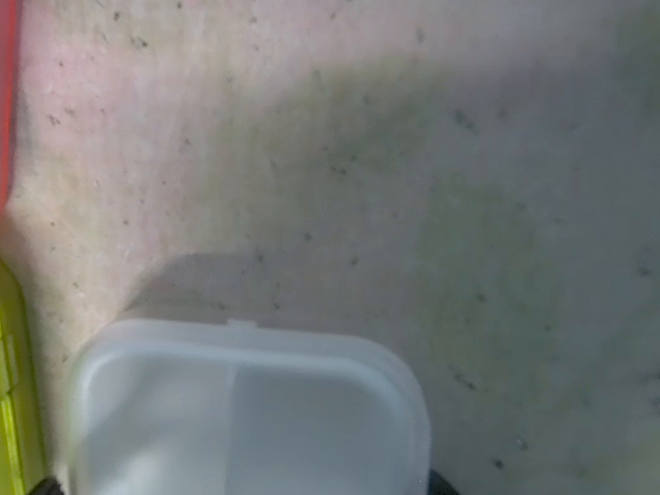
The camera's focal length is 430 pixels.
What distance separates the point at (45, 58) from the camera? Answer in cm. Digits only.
8.1
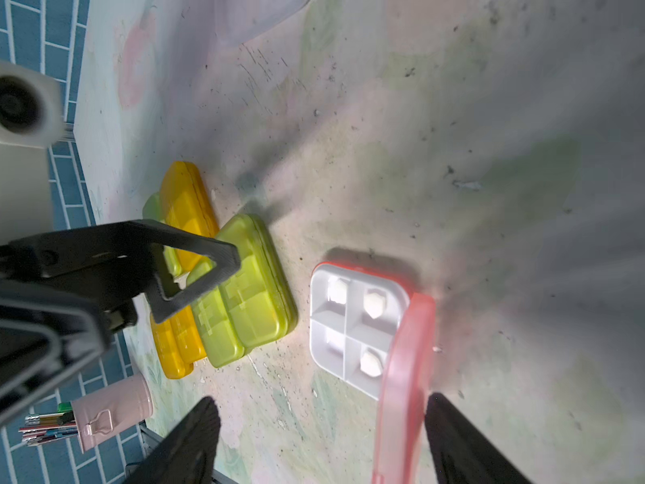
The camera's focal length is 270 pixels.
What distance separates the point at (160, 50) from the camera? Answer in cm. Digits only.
30.2
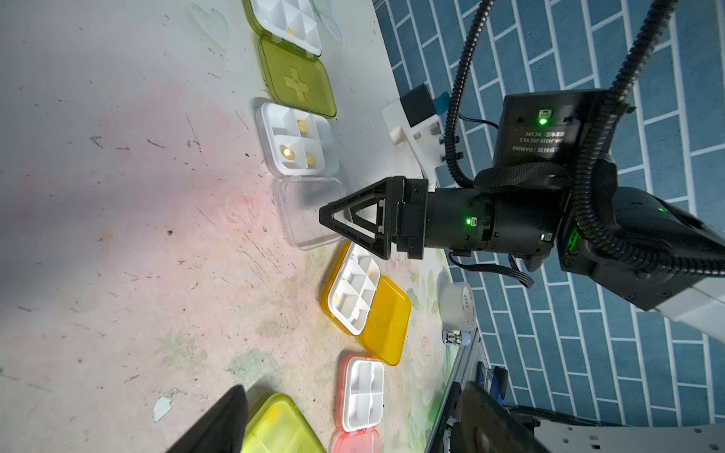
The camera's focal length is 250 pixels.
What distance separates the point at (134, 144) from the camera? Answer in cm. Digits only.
16.9
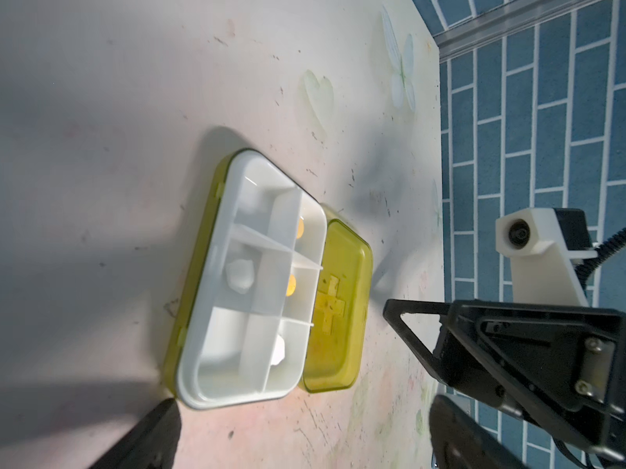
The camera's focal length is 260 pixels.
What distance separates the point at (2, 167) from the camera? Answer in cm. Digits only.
6.2
